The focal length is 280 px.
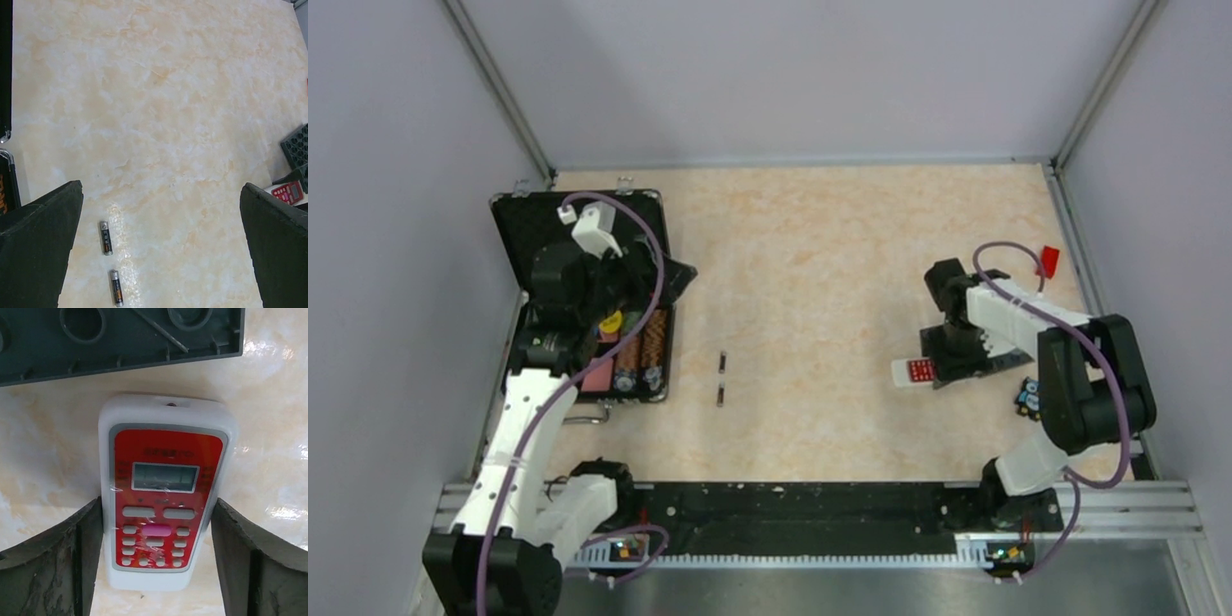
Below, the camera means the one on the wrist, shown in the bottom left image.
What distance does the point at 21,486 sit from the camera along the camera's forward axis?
14.3 cm

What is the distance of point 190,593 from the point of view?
8.64 inches

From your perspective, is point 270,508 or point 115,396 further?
point 270,508

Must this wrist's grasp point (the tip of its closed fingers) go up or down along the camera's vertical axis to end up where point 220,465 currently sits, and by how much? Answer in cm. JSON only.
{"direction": "up", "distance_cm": 2.0}

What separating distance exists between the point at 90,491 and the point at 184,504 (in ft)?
0.166

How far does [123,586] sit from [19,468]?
0.093 m

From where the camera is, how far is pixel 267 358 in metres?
0.102

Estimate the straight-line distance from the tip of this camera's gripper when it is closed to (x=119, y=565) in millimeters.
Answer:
43

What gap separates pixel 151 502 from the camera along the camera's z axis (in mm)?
126

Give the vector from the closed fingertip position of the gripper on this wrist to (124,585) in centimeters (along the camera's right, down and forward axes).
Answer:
(-2.0, 5.4, 2.0)

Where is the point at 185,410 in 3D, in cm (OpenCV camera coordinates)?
(1.2, -1.9, 10.3)

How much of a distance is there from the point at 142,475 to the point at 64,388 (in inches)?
1.81

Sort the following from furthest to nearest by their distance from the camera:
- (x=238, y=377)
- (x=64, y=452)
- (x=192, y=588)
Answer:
(x=192, y=588) → (x=64, y=452) → (x=238, y=377)

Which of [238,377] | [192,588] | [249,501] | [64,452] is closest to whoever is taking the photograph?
[238,377]

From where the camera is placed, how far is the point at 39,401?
11.3 centimetres

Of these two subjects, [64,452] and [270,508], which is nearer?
[64,452]

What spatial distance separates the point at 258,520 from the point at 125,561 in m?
0.081

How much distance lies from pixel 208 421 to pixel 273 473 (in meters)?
0.058

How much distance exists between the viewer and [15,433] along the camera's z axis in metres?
0.123

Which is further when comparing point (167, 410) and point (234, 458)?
point (234, 458)

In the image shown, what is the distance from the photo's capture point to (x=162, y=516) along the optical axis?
5.16 inches

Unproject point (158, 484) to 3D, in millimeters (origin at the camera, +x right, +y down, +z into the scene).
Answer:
(2, 10, 119)

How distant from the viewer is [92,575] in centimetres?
11.9

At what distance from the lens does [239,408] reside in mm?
116

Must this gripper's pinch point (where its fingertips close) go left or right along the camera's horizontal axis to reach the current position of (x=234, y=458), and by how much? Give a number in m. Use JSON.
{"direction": "right", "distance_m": 0.037}

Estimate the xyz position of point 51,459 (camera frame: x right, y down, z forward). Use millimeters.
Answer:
(-48, -1, 132)

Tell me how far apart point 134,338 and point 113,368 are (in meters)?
0.011
